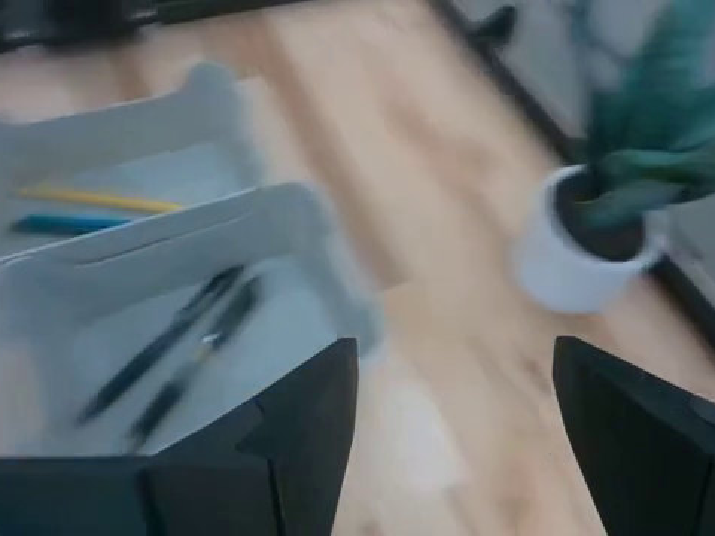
Is a right pan the correct fix for the adjoining tray at (21,142) being off-centre? Answer: No.
Which side should I shove the adjoining tray at (21,142) from, left or right, so it slides out of the frame across the closer side edge? Answer: Right.
